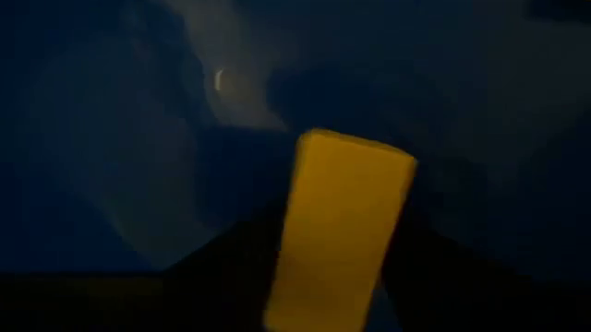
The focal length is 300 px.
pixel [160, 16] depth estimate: 3.9 in
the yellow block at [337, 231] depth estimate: 3.4 in
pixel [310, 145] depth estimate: 3.3 in
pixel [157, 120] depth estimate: 4.1 in
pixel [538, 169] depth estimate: 4.0 in
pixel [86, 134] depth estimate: 4.2 in
